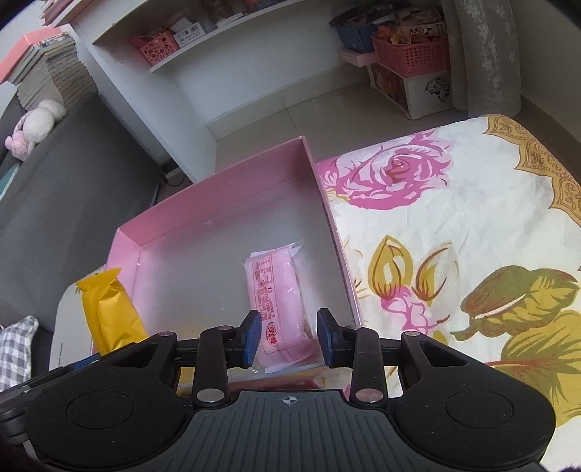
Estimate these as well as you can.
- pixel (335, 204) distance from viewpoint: 0.240 meters
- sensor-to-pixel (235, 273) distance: 0.239 meters
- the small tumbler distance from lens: not in frame
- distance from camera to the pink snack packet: 0.176 meters
